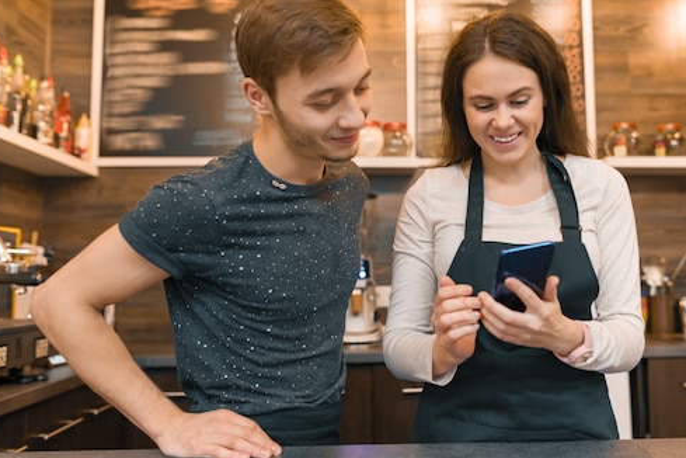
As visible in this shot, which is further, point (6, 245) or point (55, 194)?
point (55, 194)

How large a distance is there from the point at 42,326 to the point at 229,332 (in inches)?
11.1

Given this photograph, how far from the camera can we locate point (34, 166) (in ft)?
8.69

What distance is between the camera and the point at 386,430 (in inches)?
89.8

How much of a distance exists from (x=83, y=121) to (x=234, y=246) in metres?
2.00

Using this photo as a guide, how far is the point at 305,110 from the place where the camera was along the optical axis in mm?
1086

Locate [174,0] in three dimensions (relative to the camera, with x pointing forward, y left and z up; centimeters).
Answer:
(293, 74, 100)

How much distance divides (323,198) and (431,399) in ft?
1.53

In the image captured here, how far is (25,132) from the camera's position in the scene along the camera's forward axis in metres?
2.35

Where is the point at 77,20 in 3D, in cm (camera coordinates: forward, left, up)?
(298, 117, 92)

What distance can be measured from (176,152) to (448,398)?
1957 mm

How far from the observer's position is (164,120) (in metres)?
2.89

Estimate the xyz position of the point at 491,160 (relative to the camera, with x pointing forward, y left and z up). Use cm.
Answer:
(139, -32, 14)

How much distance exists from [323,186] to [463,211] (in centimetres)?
32

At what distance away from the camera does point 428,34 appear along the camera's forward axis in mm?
2928

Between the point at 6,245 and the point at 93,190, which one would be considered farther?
the point at 93,190

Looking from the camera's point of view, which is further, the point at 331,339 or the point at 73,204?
the point at 73,204

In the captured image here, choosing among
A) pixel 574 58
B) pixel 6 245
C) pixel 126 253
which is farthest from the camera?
pixel 574 58

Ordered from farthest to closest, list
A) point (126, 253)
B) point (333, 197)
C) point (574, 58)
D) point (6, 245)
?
point (574, 58), point (6, 245), point (333, 197), point (126, 253)

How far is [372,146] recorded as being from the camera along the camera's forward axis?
8.81 feet

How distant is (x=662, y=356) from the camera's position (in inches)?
89.2

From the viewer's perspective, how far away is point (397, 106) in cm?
294

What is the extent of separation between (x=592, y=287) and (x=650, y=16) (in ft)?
7.29
